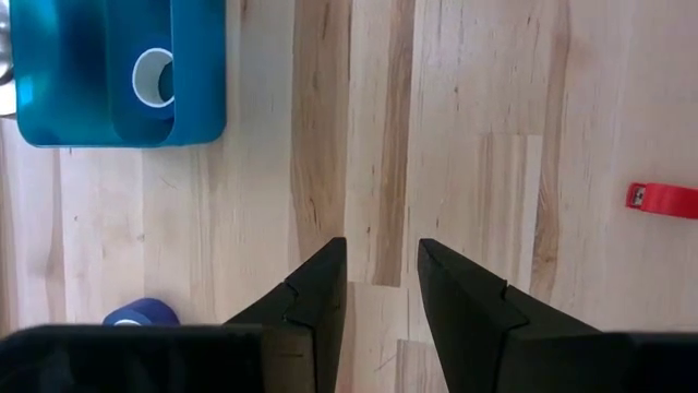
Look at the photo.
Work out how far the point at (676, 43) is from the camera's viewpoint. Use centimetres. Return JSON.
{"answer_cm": 21.1}
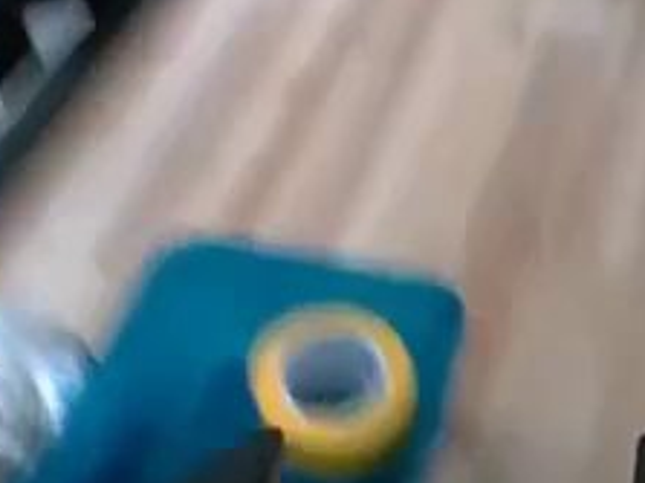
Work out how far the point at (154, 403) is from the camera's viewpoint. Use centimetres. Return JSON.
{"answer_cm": 39.0}
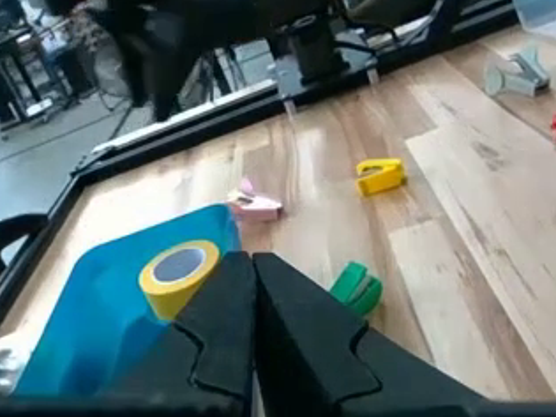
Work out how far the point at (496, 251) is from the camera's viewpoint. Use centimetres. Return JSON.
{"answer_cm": 36.1}
